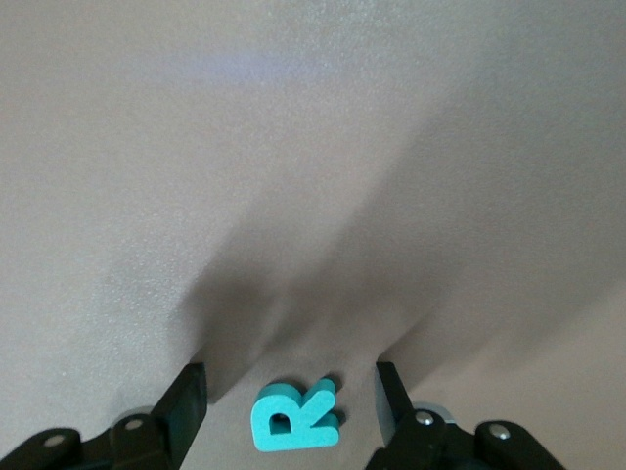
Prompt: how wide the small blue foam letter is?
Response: 1.2 inches

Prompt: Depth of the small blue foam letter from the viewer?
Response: 6.1 inches

